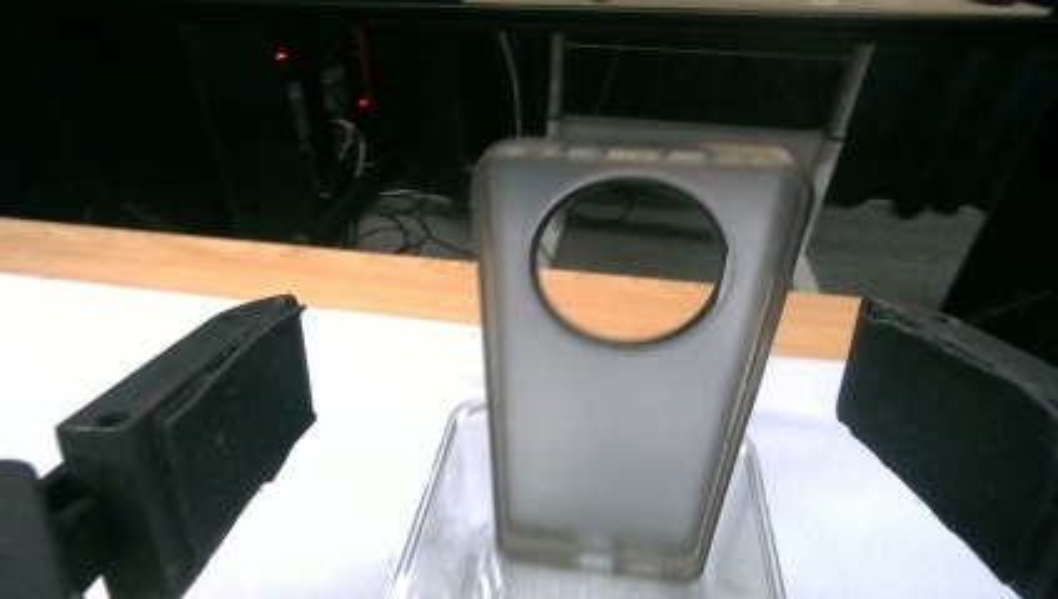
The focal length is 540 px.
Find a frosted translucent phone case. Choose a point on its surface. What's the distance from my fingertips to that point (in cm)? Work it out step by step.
Where the fingertips would meet: pixel (570, 330), depth ≈ 11.2 cm
Frosted translucent phone case: pixel (620, 418), depth ≈ 17.5 cm
Forward = object depth − fingertip depth = 17.5 − 11.2 = 6.3 cm
Right of the fingertips ≈ 2.1 cm
Down from the fingertips ≈ 3.2 cm
Total distance = √(forward² + right² + down²) = √(6.3² + 2.1² + 3.2²) = 7.4 cm
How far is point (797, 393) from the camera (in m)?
0.296
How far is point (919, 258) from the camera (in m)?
1.716
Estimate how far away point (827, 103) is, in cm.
147.8
